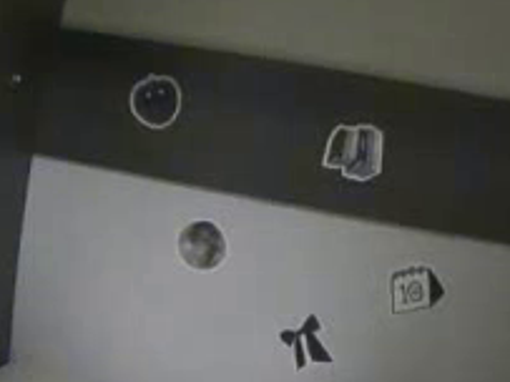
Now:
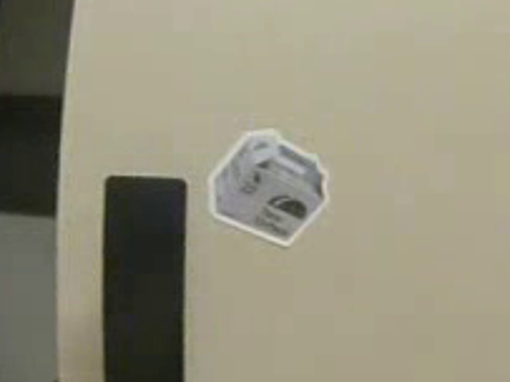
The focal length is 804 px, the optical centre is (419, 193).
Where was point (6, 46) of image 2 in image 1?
out of view
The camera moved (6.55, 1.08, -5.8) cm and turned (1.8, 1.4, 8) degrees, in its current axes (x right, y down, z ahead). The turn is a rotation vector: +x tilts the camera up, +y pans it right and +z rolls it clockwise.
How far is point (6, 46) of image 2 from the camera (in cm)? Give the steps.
In image 1: out of view, so can't triangulate
Depth by eye: about 67.5 cm
